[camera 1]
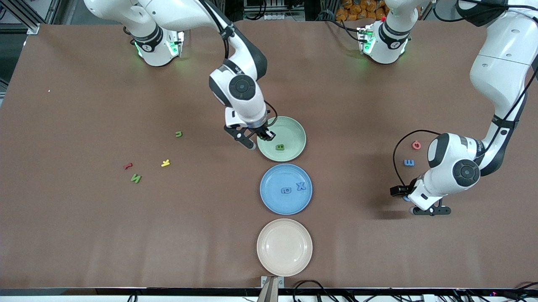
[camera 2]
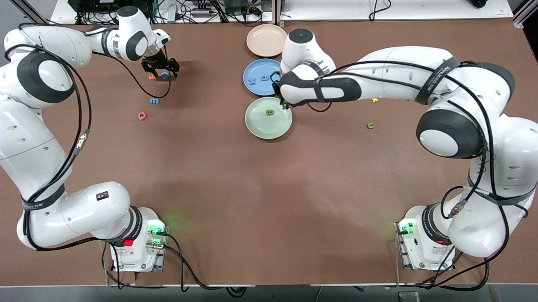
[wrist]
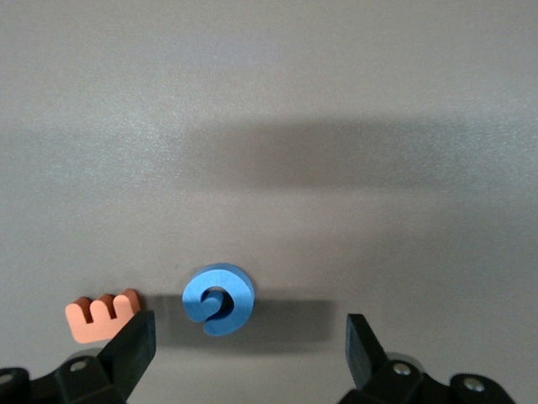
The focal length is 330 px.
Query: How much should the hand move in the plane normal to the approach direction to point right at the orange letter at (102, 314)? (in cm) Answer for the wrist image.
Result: 6.9 centimeters to the left, 1.2 centimeters up
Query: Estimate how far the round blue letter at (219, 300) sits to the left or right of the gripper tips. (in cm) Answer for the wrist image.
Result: 1.4 centimeters to the left
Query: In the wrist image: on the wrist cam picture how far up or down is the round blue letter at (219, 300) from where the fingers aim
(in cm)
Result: 2.0 centimeters up
